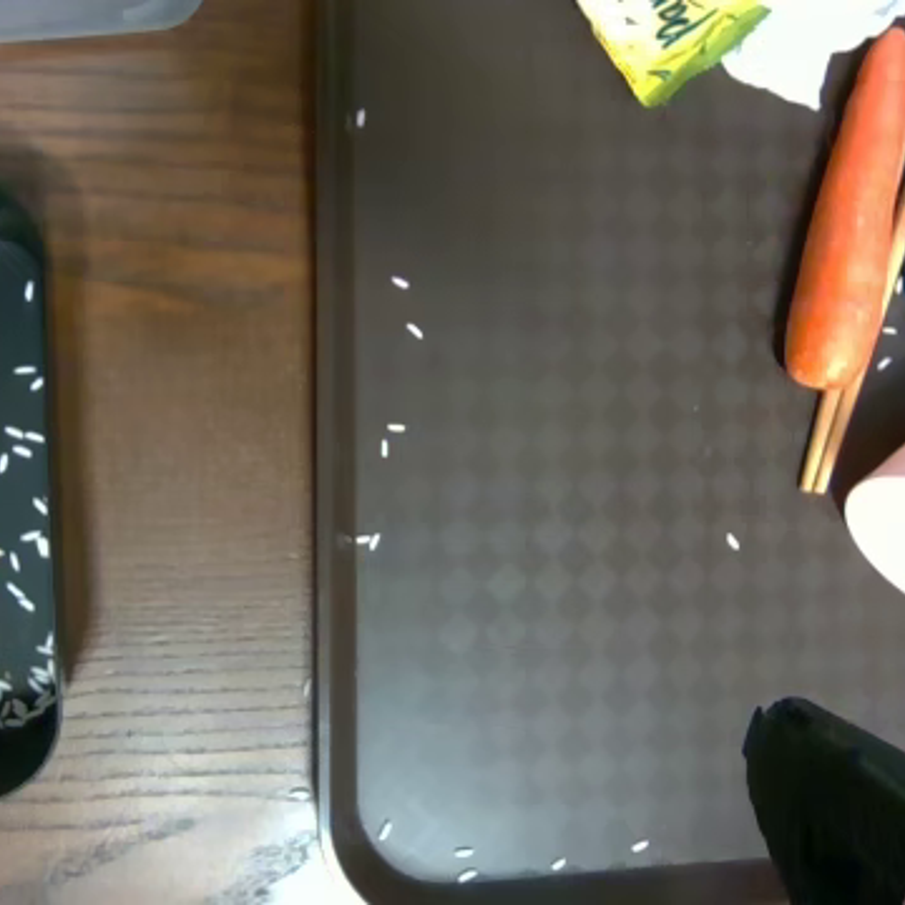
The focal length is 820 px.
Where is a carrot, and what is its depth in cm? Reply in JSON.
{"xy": [835, 310], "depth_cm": 28.9}
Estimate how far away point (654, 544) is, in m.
0.306
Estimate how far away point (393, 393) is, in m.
0.291
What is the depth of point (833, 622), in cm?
31.7
